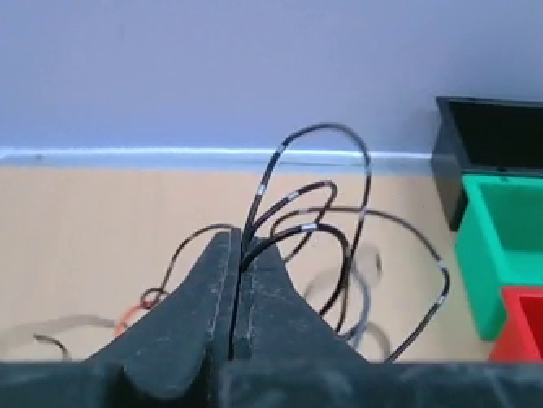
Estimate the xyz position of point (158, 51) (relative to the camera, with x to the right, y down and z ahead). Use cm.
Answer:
(-10.4, -14.1, 58.2)

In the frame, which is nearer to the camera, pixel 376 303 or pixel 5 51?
pixel 376 303

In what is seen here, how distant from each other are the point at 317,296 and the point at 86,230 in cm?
21.2

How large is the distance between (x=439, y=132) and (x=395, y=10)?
0.405ft

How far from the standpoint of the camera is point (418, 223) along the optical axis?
60.0cm

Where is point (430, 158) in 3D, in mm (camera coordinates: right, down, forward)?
(168, -49, 674)

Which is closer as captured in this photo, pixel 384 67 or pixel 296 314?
pixel 296 314

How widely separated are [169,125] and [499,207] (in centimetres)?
32.4

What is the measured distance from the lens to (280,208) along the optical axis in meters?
0.598

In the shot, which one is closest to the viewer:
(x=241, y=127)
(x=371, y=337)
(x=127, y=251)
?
(x=371, y=337)

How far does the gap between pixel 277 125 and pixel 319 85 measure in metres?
0.062

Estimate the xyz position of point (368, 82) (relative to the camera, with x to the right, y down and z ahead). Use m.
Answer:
(0.094, -0.119, 0.616)

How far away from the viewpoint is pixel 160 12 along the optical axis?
55.7cm

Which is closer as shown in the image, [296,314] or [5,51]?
[296,314]

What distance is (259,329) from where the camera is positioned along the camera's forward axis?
0.091 meters

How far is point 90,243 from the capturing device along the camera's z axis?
0.553 m

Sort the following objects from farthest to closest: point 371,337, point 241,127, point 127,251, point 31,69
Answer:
point 241,127 → point 31,69 → point 127,251 → point 371,337

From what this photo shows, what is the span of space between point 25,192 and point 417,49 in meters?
0.393

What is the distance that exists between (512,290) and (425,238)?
0.151m

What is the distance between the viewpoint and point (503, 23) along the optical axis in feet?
1.896

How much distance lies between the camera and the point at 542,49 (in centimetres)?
59.7

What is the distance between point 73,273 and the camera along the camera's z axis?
526mm

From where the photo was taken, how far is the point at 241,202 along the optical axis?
60.6 cm
